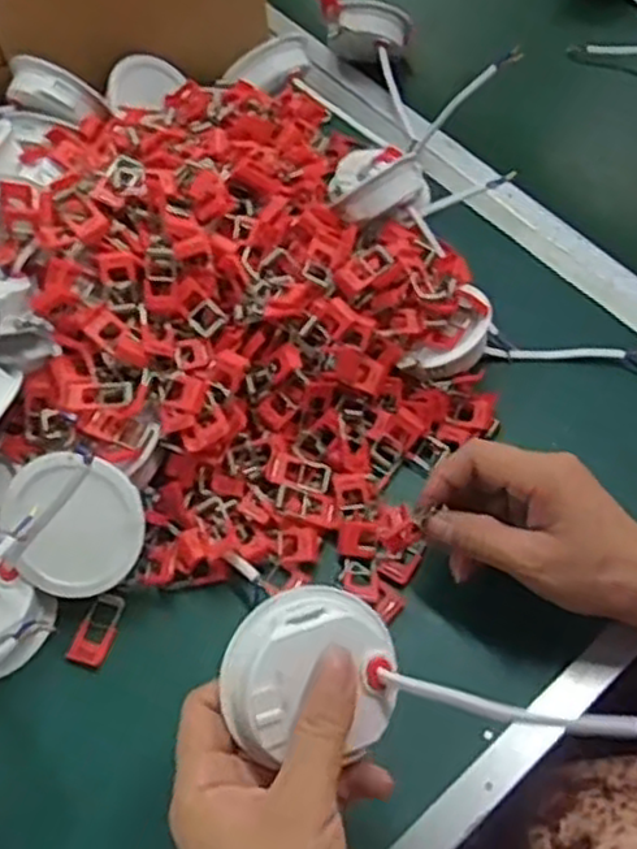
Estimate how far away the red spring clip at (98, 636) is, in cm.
44.5
